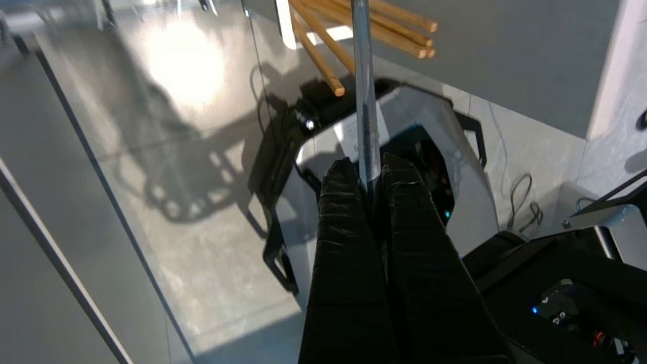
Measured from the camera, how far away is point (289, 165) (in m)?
0.761

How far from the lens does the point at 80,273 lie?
0.537 meters

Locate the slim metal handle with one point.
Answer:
(364,87)

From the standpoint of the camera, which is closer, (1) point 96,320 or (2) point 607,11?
(2) point 607,11

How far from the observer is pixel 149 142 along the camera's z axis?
86.2cm

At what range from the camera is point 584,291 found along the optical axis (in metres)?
0.423

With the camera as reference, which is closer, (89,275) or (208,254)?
(89,275)

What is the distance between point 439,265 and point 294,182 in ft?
2.255

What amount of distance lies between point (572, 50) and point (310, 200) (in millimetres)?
620

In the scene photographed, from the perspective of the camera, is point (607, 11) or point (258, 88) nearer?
point (607, 11)

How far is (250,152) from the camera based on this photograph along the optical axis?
965 millimetres

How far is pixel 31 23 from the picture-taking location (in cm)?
56.9

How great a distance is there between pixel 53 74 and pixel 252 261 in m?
0.634

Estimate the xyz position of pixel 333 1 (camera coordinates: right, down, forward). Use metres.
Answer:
(0.008, -0.145, 0.322)

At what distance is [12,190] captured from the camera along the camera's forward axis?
17.21 inches

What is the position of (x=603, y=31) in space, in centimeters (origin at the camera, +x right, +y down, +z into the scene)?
(13.3, -7.1, 18.3)

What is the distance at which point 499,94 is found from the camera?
0.842 feet

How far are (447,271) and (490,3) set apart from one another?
217 millimetres
